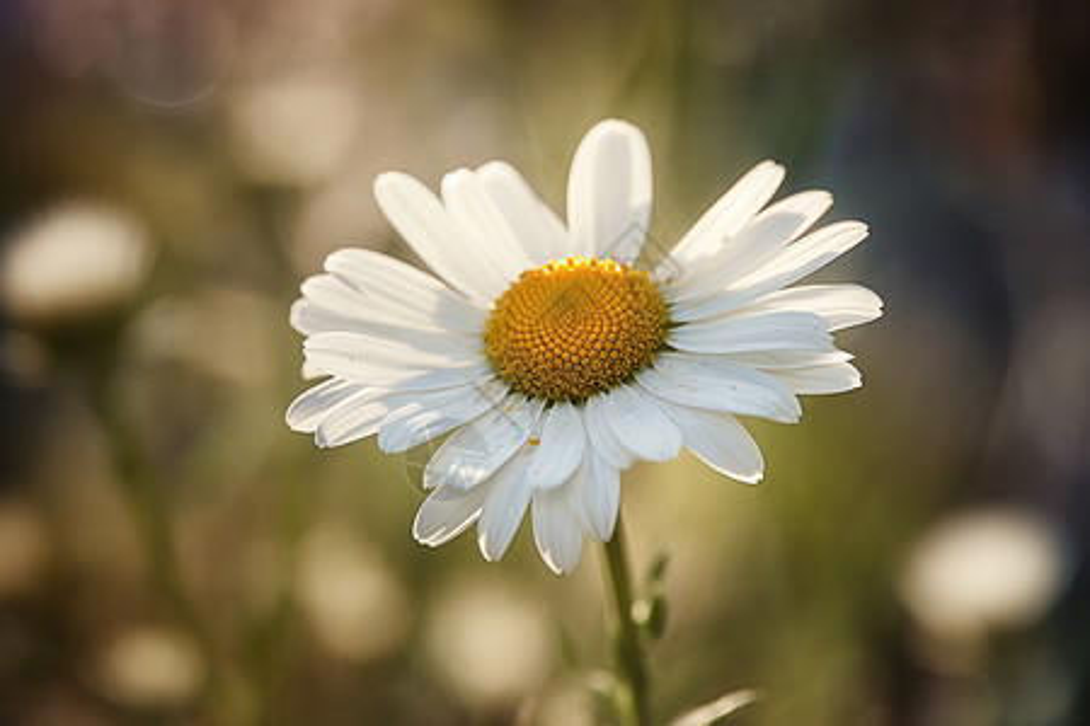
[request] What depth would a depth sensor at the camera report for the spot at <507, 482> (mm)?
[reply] About 122 mm
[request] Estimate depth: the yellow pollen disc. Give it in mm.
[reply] About 131 mm
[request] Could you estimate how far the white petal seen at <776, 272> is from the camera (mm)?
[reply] About 126 mm
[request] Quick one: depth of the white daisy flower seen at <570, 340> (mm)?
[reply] About 131 mm
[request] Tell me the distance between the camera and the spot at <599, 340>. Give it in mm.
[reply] About 131 mm
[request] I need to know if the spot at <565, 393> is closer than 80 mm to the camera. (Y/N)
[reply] N
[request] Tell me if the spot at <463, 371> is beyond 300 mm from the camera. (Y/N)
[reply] N
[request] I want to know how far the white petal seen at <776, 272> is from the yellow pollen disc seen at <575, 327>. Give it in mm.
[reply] About 17 mm
